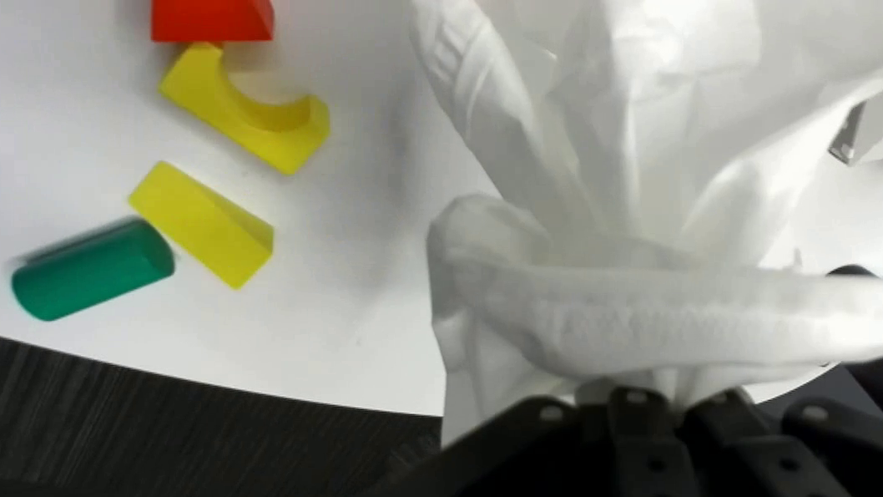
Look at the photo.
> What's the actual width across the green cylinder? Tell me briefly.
Probably around 33mm.
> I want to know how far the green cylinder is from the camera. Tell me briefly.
Maybe 290mm.
